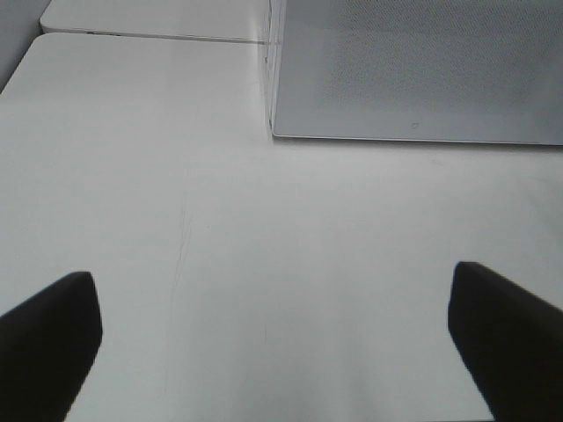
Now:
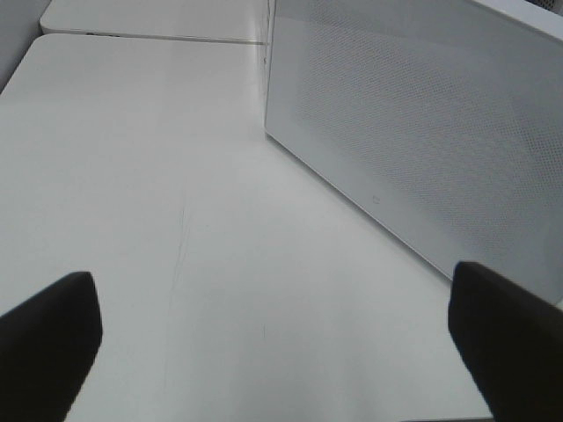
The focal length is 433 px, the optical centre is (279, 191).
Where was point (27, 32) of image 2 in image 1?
[27, 31]
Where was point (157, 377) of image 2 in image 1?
[159, 381]
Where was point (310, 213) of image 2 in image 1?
[313, 214]
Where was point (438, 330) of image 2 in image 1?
[442, 328]
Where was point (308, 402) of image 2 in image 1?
[311, 406]
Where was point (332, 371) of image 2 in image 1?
[335, 374]
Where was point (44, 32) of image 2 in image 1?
[44, 31]
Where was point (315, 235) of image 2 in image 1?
[317, 236]
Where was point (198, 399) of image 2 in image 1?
[200, 403]
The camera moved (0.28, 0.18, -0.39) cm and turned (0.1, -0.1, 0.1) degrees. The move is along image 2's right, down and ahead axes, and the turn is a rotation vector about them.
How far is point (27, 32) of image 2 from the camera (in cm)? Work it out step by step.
In image 1: (27, 31)
Lens distortion: small
Corrected for the turn = (27, 31) rotated by (-0.1, 0.1, -0.1) degrees = (28, 32)
Disparity in x = 28 - 27 = 1 px, too small to triangulate
Estimated depth ≈ 66.8 cm
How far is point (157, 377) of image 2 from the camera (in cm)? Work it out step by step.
In image 1: (159, 381)
Lens distortion: small
Corrected for the turn = (159, 381) rotated by (-0.1, 0.1, -0.1) degrees = (160, 382)
Disparity in y = 382 - 377 = 5 px, too small to triangulate
Estimated depth ≈ 34.8 cm
